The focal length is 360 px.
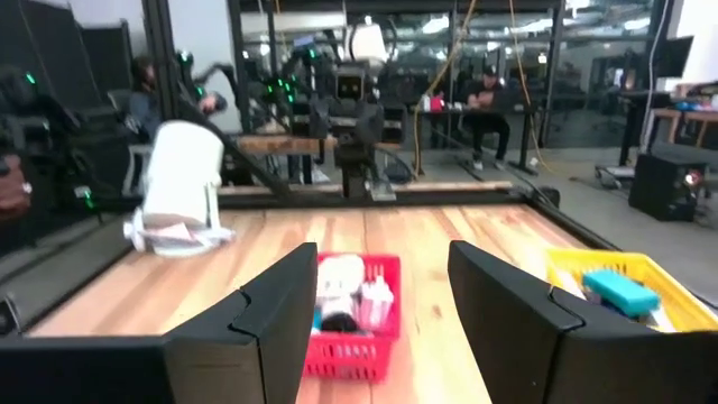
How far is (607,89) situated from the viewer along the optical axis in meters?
4.156

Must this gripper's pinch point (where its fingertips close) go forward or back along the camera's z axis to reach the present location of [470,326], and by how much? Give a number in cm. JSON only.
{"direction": "back", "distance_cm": 1.8}

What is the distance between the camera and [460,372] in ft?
1.100

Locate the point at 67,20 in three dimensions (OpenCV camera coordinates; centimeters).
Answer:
(-230.1, -140.9, 287.7)

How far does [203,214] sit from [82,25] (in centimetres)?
357.2

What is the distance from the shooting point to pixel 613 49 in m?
4.035

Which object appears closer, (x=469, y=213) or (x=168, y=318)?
(x=168, y=318)

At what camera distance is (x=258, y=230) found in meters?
0.665

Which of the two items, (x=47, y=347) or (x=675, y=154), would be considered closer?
(x=47, y=347)

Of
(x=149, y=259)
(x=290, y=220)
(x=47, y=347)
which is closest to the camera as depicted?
(x=47, y=347)

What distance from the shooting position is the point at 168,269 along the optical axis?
0.524 m

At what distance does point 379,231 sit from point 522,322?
583 millimetres

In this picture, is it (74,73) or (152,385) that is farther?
(74,73)

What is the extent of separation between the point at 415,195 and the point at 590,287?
446mm

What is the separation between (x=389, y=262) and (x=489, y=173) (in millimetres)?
3823

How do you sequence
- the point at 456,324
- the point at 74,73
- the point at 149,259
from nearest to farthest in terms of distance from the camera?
1. the point at 456,324
2. the point at 149,259
3. the point at 74,73

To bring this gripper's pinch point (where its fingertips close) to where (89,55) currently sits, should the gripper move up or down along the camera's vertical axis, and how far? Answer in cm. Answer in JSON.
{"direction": "up", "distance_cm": 121.0}

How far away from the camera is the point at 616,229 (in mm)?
2661

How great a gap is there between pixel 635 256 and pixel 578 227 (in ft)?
0.655

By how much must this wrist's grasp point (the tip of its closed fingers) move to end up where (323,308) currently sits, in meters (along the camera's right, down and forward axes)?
(-0.043, 0.084, 0.235)

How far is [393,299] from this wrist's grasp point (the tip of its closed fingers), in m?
0.244

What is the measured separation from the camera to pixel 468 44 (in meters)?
4.122

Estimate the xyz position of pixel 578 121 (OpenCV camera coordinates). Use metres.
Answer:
(2.612, -0.907, 4.298)

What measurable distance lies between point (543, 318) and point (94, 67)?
389.1 cm

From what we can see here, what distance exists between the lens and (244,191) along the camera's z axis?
0.857 metres

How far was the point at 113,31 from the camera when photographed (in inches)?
117.68

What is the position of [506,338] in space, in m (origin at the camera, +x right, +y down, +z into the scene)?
(0.031, 0.029, 0.075)
